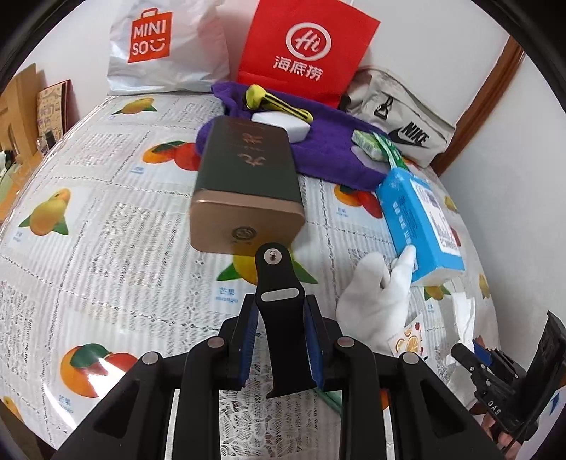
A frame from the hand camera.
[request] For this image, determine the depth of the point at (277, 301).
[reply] Approximately 4.4 inches
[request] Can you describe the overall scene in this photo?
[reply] A table with a fruit-patterned white cover holds an assortment of items, including a dark box-shaped container, a purple cloth, a blue and white box and some white crumpled material. Bags, one of them bright red, stand along the back. Black gripper fingers reach in from the bottom edge, around a flat black object, and another gripper is visible at the right.
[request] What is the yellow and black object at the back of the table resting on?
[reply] The yellow and black object is resting on the purple cloth.
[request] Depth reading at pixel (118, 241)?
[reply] Approximately 5.9 inches
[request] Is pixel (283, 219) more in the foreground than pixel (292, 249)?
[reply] Yes
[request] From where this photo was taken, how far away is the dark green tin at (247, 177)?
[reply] Approximately 5.8 inches
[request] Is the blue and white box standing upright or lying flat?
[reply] Standing upright
